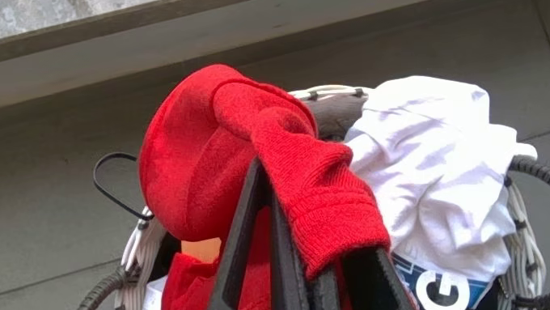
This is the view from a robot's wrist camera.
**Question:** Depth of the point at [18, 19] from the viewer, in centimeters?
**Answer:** 53.6cm.

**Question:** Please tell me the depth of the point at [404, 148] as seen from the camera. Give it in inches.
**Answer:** 18.4in.

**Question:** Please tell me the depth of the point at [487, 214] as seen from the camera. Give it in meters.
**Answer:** 0.447m.

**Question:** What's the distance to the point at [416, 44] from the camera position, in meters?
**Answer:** 0.884m.

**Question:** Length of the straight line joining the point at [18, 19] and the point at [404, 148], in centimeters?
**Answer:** 40.6cm.

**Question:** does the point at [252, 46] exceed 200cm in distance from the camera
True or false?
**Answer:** False.

